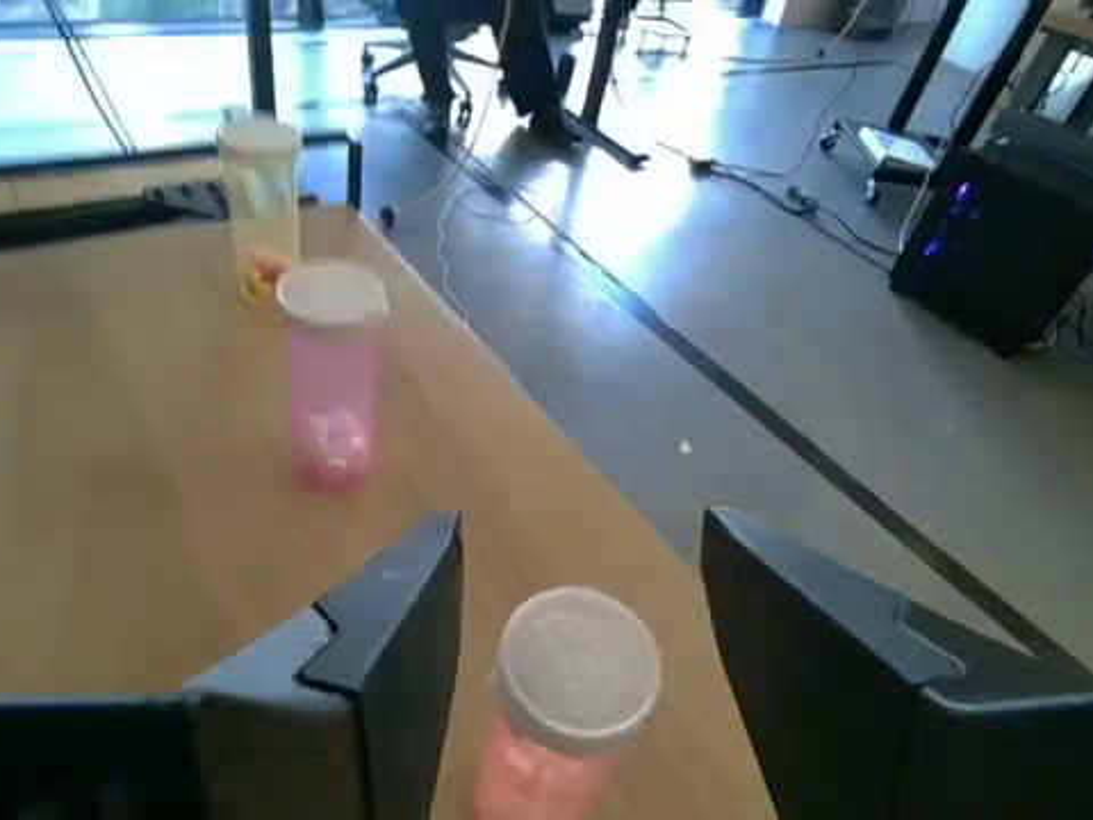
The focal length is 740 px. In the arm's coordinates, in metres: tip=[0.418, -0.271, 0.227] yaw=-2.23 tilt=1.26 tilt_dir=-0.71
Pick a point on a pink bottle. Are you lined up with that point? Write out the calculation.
Pink bottle: at (577, 686)
Where the gripper would land if it went straight down: (570, 620)
Gap right in the image ≈ 0.001 m
Gap up in the image ≈ -0.012 m
Image right, in the arm's axes = (cos(yaw), sin(yaw)) = (cos(-2.23), sin(-2.23)) = (-0.612, -0.790)
Image up, in the arm's axes = (-sin(yaw), cos(yaw)) = (0.790, -0.612)
Move = gap right × image right + gap up × image up = 0.001 × (-0.612, -0.790) + (-0.012) × (0.790, -0.612) = (-0.010, 0.007) m
Goal = tip + move = (0.418, -0.271) + (-0.010, 0.007) = (0.408, -0.264) m
Length of the move = √((-0.010)² + 0.007²) = 0.012 m
Lined up (within 0.02 m)? 0.012 < 0.02, so yes
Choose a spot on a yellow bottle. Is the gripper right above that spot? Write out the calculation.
Yellow bottle: at (256, 192)
Where the gripper would land if it went straight down: (570, 620)
Gap right in the image ≈ -0.099 m
Gap up in the image ≈ 0.162 m
Image right, in the arm's axes = (cos(yaw), sin(yaw)) = (cos(-2.23), sin(-2.23)) = (-0.612, -0.790)
Image up, in the arm's axes = (-sin(yaw), cos(yaw)) = (0.790, -0.612)
Move = gap right × image right + gap up × image up = -0.099 × (-0.612, -0.790) + 0.162 × (0.790, -0.612) = (0.189, -0.021) m
Goal = tip + move = (0.418, -0.271) + (0.189, -0.021) = (0.607, -0.292) m
Length of the move = √(0.189² + (-0.021)²) = 0.190 m
Lined up (within 0.02 m)? 0.190 ≥ 0.02, so no
